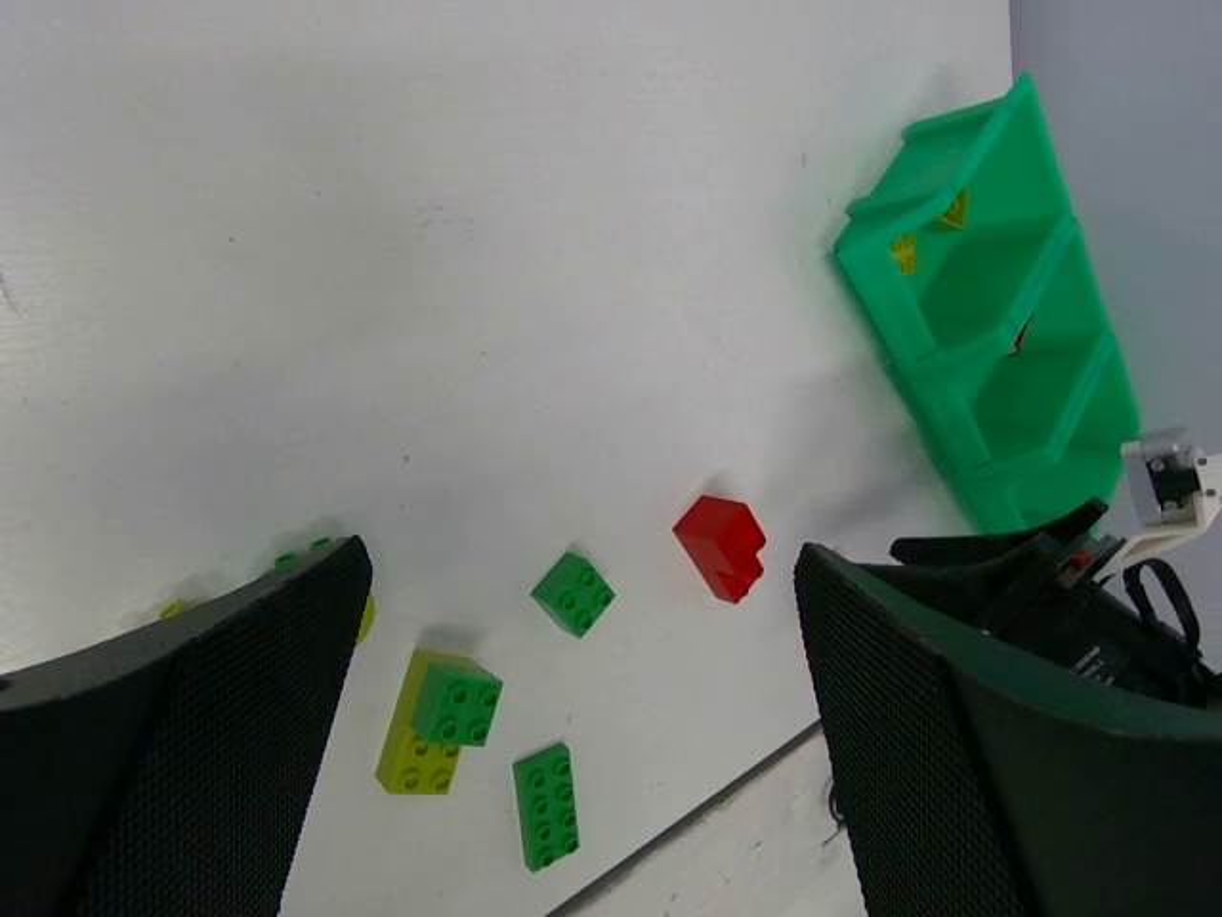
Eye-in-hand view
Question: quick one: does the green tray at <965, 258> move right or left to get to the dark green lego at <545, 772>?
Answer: Left.

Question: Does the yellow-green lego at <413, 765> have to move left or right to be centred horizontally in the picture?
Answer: Right.

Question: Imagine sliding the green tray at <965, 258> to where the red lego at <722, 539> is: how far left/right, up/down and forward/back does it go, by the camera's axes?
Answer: Left: 213 mm; down: 204 mm; back: 149 mm.

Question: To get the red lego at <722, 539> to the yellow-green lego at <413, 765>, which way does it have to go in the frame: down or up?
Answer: Down.

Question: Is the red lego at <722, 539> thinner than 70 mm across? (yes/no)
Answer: Yes.

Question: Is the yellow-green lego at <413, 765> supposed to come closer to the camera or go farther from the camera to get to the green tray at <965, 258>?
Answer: Farther.

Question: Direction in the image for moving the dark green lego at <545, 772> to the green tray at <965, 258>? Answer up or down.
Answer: Up.

